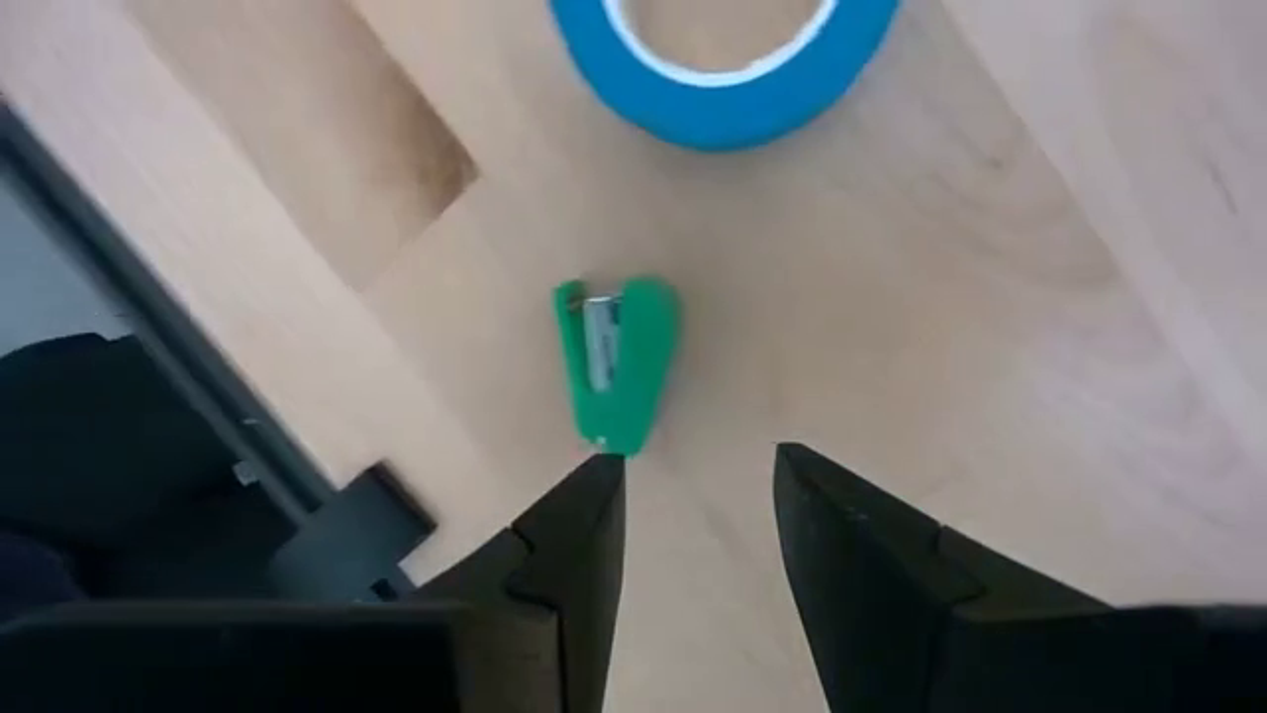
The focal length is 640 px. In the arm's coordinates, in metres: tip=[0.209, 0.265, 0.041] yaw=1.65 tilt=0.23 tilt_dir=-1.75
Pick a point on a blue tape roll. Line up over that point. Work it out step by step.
Blue tape roll: at (709, 109)
Where the gripper would land: (724, 384)
Gap right in the image ≈ -0.002 m
Gap up in the image ≈ 0.058 m
Image right, in the arm's axes = (cos(yaw), sin(yaw)) = (cos(1.65), sin(1.65)) = (-0.079, 0.997)
Image up, in the arm's axes = (-sin(yaw), cos(yaw)) = (-0.997, -0.079)
Move = gap right × image right + gap up × image up = -0.002 × (-0.079, 0.997) + 0.058 × (-0.997, -0.079) = (-0.058, -0.007) m
New position = tip + move = (0.209, 0.265) + (-0.058, -0.007) = (0.151, 0.258) m
Length of the move = √((-0.058)² + (-0.007)²) = 0.058 m
Lined up before moving (within 0.02 m)? 0.058 ≥ 0.02, so no
